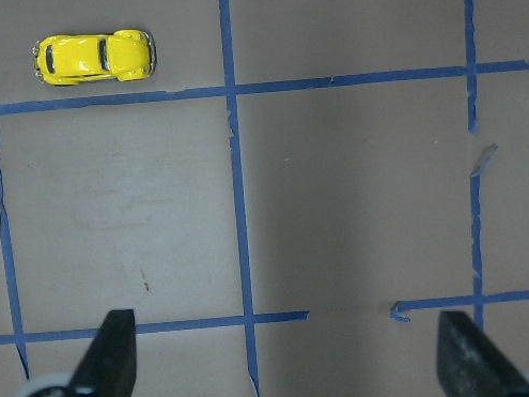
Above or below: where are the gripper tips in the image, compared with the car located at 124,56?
below
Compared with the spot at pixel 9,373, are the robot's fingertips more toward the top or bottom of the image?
top
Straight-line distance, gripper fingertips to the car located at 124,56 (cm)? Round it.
approx 35 centimetres
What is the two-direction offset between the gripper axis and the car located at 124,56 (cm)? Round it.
left by 13 centimetres, up by 10 centimetres
